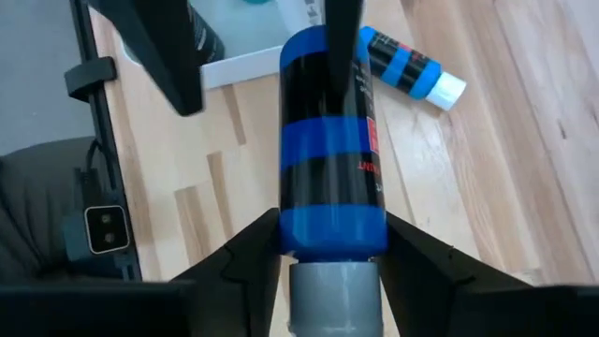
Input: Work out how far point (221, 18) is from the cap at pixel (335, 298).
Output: 31.2 centimeters
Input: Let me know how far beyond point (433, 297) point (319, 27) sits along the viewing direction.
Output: 3.2 centimeters
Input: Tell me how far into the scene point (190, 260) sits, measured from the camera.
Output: 30.2 centimeters
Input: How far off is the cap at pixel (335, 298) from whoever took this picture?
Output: 7.6 centimeters
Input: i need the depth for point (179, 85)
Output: 9.5 centimeters
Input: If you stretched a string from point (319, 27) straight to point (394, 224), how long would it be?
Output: 6.7 centimeters
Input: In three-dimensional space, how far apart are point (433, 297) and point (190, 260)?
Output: 28.1 centimeters
